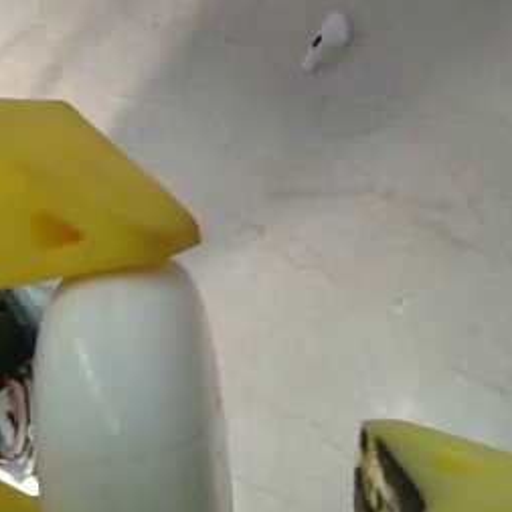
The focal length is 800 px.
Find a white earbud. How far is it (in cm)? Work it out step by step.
Pixel: (332, 37)
Opposite edges: (317, 64), (344, 16)
Span in the image = √((344 - 317)² + (64 - 16)²) = 55 px
Real span ≈ 2.7 cm
Depth = focal length · real span / span in the image = 800 · 2.7 / 55 = 39.3 cm
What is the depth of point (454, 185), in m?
0.330
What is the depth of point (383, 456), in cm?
8.2
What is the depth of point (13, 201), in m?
0.096
